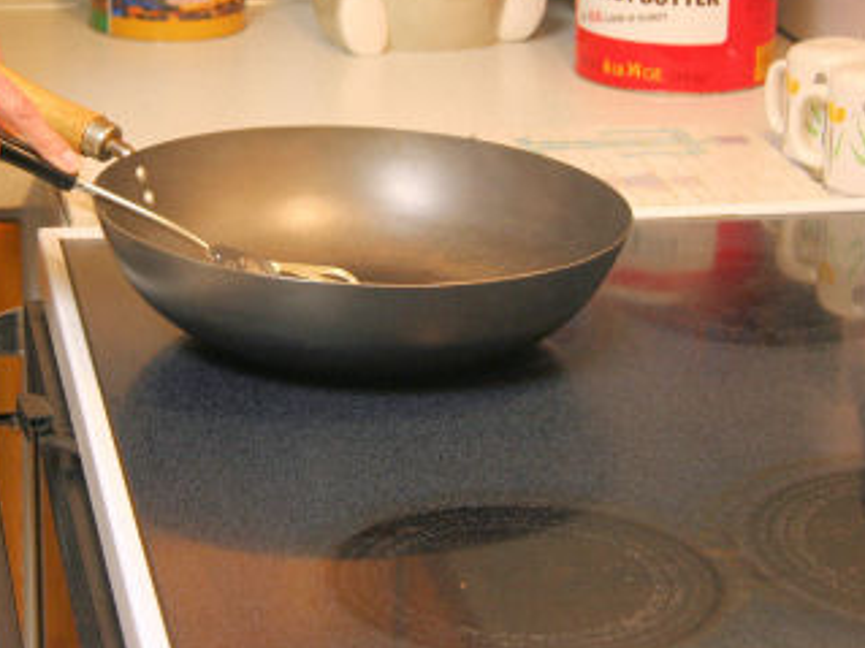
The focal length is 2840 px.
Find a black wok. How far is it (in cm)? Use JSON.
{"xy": [375, 223], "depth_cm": 178.3}
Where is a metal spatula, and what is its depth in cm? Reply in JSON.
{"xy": [155, 218], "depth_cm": 163.8}
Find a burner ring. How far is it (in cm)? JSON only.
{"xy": [527, 584], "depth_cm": 143.0}
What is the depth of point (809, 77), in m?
1.947
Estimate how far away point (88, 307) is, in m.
1.725
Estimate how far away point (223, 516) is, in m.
1.485
